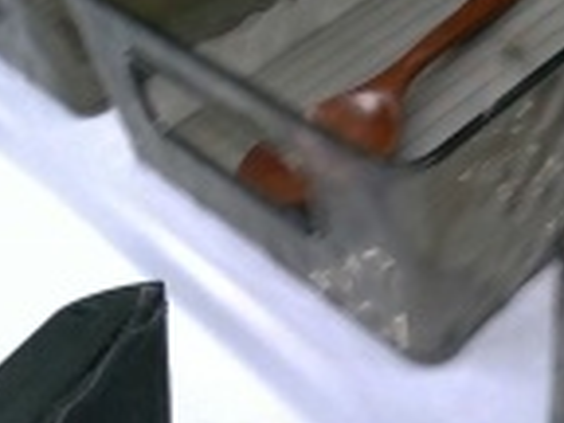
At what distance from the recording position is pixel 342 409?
0.23 metres

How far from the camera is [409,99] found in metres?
0.32

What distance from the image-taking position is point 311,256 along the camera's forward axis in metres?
0.24

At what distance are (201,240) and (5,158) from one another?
97 mm

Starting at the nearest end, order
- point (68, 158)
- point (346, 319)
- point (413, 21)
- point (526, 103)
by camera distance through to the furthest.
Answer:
point (526, 103), point (346, 319), point (68, 158), point (413, 21)

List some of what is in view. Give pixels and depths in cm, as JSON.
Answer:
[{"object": "red-brown spoon", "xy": [366, 119], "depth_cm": 28.6}]

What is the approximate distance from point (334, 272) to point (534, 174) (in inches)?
2.41

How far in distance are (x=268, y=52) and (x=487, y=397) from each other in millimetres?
181

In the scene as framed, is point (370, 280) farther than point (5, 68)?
No

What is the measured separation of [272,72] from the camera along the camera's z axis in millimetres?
344

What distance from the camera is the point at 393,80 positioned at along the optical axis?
304mm

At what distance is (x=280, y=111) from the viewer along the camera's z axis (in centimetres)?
20.2

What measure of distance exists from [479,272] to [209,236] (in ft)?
0.32

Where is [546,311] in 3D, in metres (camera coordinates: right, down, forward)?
(0.077, 0.029, 0.238)

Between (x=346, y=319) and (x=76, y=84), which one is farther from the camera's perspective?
(x=76, y=84)

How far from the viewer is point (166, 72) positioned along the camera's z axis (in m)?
0.24

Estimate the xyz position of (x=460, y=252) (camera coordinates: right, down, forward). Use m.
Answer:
(0.046, 0.010, 0.213)

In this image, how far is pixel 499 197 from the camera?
0.21 m
